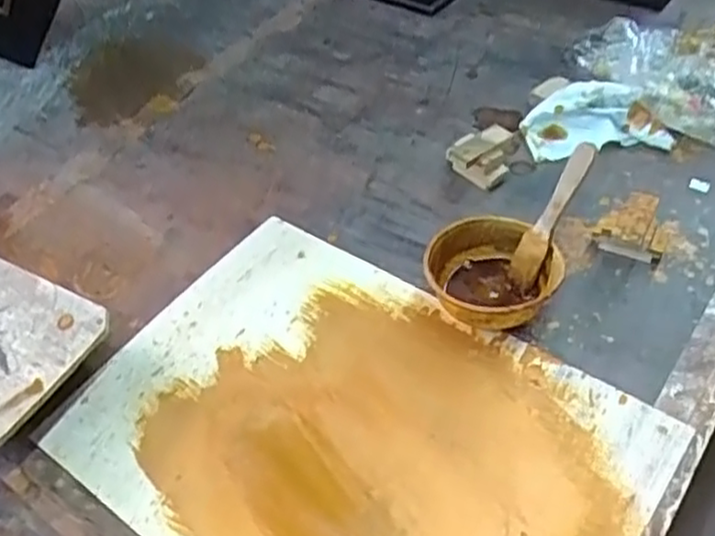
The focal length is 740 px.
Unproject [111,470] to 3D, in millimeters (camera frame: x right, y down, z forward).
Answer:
(-197, 162, 591)

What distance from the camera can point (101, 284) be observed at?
74.2 centimetres

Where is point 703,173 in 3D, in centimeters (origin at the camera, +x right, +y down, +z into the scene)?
(33.9, -9.2, 72.2)

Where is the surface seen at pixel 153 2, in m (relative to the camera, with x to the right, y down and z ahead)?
(-0.304, -0.397, 1.101)

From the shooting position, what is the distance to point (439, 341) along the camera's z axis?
641mm

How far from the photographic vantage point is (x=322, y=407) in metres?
0.60

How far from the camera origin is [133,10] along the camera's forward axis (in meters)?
1.09

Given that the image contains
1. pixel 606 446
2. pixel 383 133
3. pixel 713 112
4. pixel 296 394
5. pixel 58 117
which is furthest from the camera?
pixel 58 117

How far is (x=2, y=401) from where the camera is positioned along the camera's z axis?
58.5cm

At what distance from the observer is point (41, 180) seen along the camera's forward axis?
860 mm

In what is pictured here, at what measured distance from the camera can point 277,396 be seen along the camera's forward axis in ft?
2.03

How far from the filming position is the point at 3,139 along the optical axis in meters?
0.91

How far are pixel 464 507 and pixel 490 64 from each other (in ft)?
1.71

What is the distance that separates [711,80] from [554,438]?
406 mm

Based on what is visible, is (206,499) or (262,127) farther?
(262,127)

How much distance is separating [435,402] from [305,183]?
0.31m

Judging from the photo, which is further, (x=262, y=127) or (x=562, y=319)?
(x=262, y=127)

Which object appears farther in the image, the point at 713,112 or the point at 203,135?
the point at 203,135

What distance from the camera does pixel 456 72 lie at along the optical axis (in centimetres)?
87.1

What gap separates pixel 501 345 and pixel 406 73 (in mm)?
410

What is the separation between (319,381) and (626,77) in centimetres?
43.0

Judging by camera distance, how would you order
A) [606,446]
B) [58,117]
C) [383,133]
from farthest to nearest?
[58,117] > [383,133] > [606,446]

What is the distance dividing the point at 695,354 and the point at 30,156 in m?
0.76
